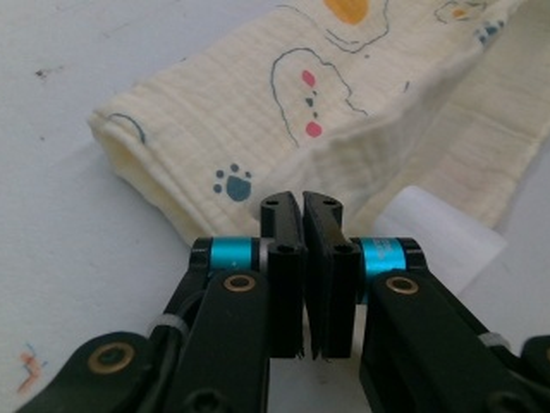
Compute the depth of point column 310, row 351 in camera coordinates. It's about 10.4 cm away.
If you measured from the camera, how much farther would point column 526, row 264 be than point column 348, row 386? Around 3.5 cm deeper.
Depth estimate for point column 282, row 186, please. About 13.9 cm.
Could you figure out which of point column 494, row 62 and point column 528, row 148 is farther away? Point column 494, row 62 is further away.
